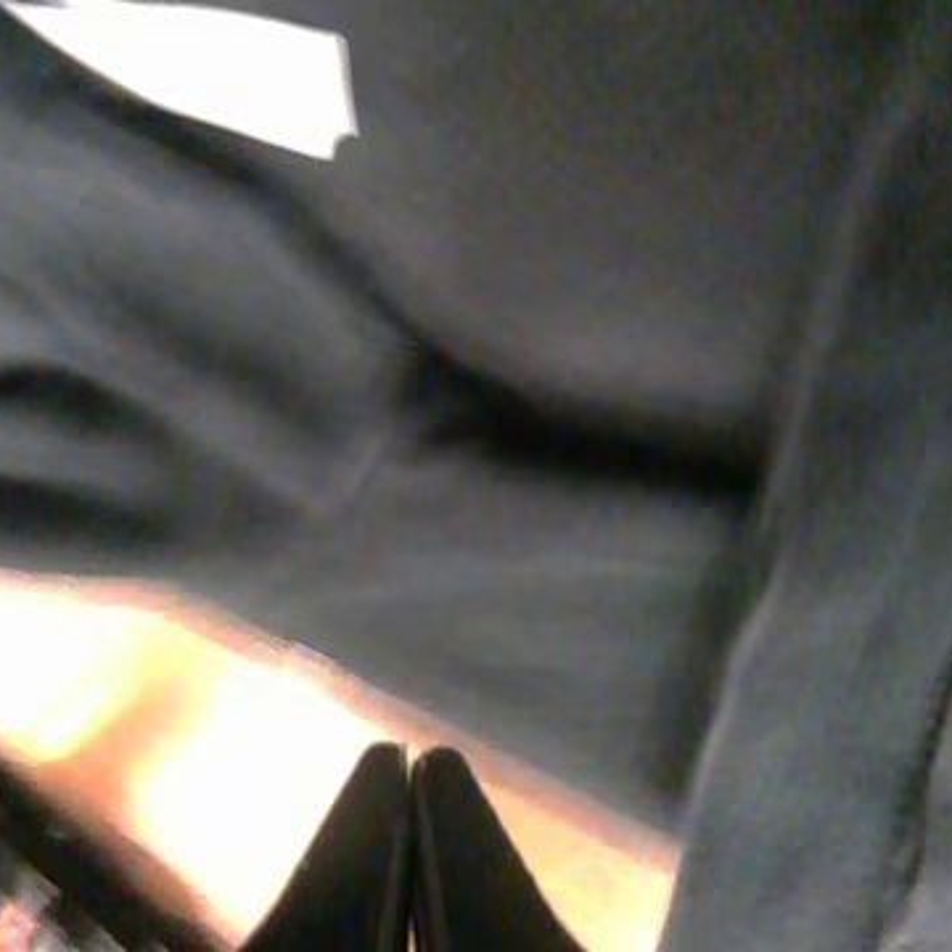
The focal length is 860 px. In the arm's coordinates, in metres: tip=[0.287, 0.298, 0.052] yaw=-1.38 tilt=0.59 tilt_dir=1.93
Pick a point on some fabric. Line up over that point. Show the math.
Fabric: pixel (609, 501)
Spot straight below the gripper: (569, 594)
Offset right in the image ≈ 0.003 m
Offset up in the image ≈ 0.016 m
Image right, in the arm's axes = (cos(yaw), sin(yaw)) = (cos(-1.38), sin(-1.38)) = (0.190, -0.982)
Image up, in the arm's axes = (-sin(yaw), cos(yaw)) = (0.982, 0.190)
Move = offset right · image right + offset up · image up = 0.003 · (0.190, -0.982) + 0.016 · (0.982, 0.190) = (0.016, 0.000) m
Goal = tip + move = (0.287, 0.298) + (0.016, 0.000) = (0.303, 0.298) m
Distance to move = √(0.016² + 0.000²) = 0.016 m
Lined up to begin with (within 0.02 m)? 0.016 < 0.02, so yes
